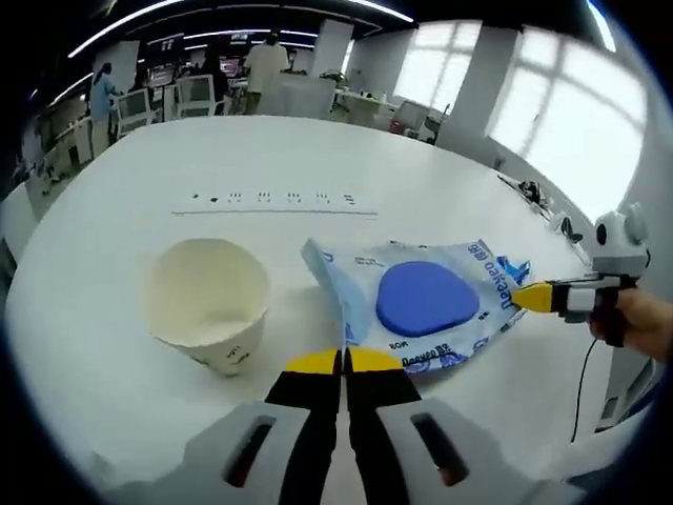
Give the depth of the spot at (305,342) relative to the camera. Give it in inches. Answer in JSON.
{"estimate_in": 6.4}
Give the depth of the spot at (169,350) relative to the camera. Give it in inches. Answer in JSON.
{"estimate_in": 4.7}
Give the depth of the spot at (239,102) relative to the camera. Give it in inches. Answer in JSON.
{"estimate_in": 82.3}
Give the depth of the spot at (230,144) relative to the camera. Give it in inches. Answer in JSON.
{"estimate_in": 16.1}
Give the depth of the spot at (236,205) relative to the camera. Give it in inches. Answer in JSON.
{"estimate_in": 10.3}
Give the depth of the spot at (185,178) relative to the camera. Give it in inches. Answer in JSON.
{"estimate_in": 11.2}
